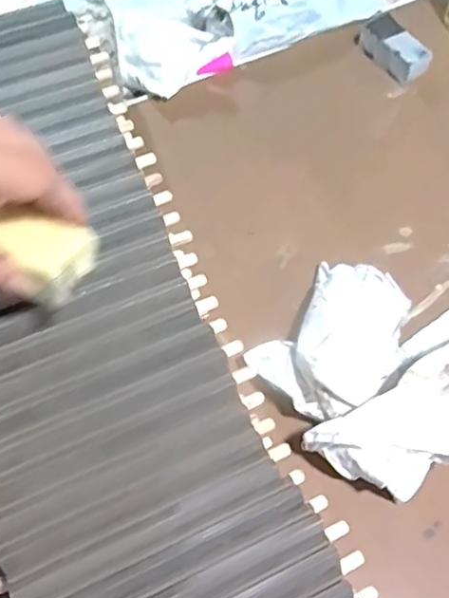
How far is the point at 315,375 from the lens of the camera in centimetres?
44.3

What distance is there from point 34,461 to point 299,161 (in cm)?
37.3

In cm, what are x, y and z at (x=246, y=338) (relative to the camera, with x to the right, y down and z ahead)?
(1.7, 3.2, 48.5)

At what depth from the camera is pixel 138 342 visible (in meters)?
0.380

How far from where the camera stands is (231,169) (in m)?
0.575

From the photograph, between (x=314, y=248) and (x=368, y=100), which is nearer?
(x=314, y=248)

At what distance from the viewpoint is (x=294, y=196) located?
1.863ft

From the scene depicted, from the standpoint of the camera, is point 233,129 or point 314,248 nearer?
point 314,248

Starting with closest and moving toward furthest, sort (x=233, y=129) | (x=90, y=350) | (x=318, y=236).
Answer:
1. (x=90, y=350)
2. (x=318, y=236)
3. (x=233, y=129)

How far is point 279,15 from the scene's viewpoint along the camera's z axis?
71.2 centimetres

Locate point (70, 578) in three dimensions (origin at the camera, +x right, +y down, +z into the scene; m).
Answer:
(-0.079, 0.145, 0.312)

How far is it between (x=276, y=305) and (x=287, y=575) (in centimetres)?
23.5

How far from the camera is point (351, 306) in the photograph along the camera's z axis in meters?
0.482

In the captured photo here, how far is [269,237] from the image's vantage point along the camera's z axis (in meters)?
0.542

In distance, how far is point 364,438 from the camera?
0.411 metres

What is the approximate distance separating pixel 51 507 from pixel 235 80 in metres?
0.462

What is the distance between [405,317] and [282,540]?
24.2cm

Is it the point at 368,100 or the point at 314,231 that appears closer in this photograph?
the point at 314,231

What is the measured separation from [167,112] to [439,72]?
0.278 m

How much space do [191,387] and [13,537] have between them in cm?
12.6

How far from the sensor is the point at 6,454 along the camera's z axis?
342 mm

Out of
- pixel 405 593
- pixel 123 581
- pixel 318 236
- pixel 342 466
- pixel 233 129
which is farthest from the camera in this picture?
pixel 233 129

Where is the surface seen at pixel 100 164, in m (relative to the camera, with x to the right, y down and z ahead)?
(-0.087, -0.093, 0.447)
